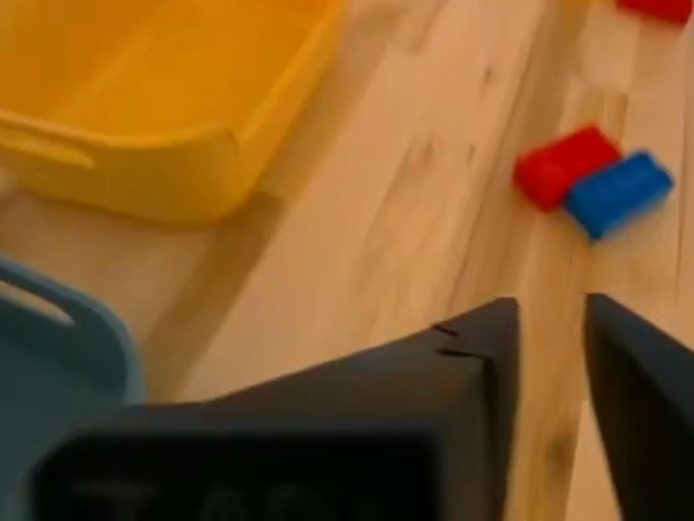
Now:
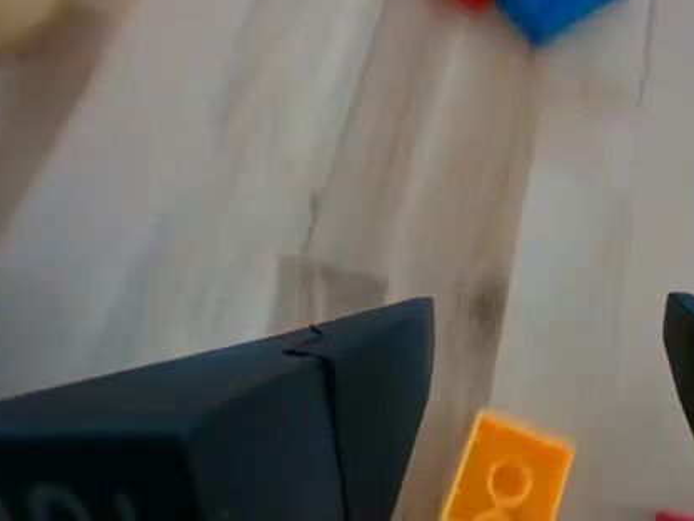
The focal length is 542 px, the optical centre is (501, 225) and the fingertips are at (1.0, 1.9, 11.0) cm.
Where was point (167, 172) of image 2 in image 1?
[319, 325]
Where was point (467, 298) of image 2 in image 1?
[545, 443]
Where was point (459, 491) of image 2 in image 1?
out of view
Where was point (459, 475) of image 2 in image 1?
out of view
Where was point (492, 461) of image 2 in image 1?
out of view
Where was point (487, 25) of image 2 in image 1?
[558, 224]
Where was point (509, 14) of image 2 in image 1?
[576, 216]
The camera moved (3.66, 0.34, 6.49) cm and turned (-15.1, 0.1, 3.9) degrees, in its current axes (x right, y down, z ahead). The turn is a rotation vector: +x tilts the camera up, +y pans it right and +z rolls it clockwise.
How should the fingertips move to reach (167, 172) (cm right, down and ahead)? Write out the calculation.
Match in image 1: (319, 325)
Lens distortion: small
Without the rotation = (319, 325) rotated by (15.1, -0.1, -3.9) degrees = (323, 193)
Shift in x = 323 - 167 = 156 px
Pixels from centre = 323 - 501 = -178 px
Depth = (focal length * move right - pixels from centre * move ahead) / shift = (542 * 3.66 - (-178) * 6.49) / 156 = (1983.72 - (-1155.22)) / 156 = 3138.94 / 156 = 20.1 cm
Right of the camera = (x - centre x) * depth / focal length = (167 - 501) * 20.1 / 542 = -12.4 cm
Down from the camera = (y - centre y) * depth / focal length = (172 - 225) * 20.1 / 542 = -2.0 cm
From the fingertips = (right, down, depth) - fingertips = (-12.4, -2.0, 20.1) - (1.0, 1.9, 11.0) = (-13.4, -3.9, 9.1) cm
Would the fingertips close on that exact spot? no
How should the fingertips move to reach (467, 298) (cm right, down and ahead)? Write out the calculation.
Match in image 1: (545, 443)
Lens distortion: small
Without the rotation = (545, 443) rotated by (15.1, -0.1, -3.9) degrees = (550, 287)
Shift in x = 550 - 467 = 83 px
Pixels from centre = 550 - 501 = 49 px
Depth = (focal length * move right - pixels from centre * move ahead) / shift = (542 * 3.66 - 49 * 6.49) / 83 = (1983.72 - 318.01) / 83 = 1665.71 / 83 = 20.1 cm
Right of the camera = (x - centre x) * depth / focal length = (467 - 501) * 20.1 / 542 = -1.3 cm
Down from the camera = (y - centre y) * depth / focal length = (298 - 225) * 20.1 / 542 = 2.7 cm
From the fingertips = (right, down, depth) - fingertips = (-1.3, 2.7, 20.1) - (1.0, 1.9, 11.0) = (-2.3, 0.8, 9.1) cm
Would the fingertips close on that exact spot? no
